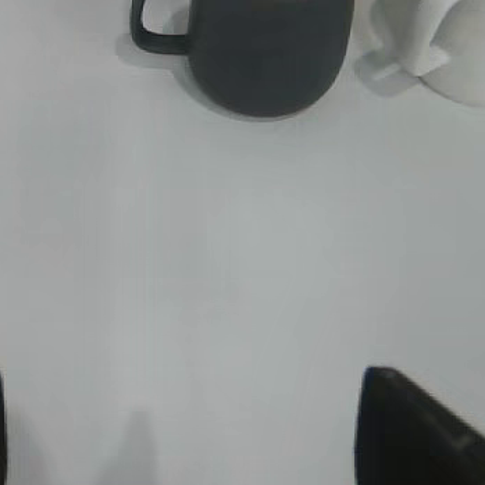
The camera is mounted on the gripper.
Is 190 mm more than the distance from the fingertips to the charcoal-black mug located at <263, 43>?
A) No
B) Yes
A
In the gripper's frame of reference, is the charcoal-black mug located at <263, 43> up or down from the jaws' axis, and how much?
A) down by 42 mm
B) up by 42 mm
B
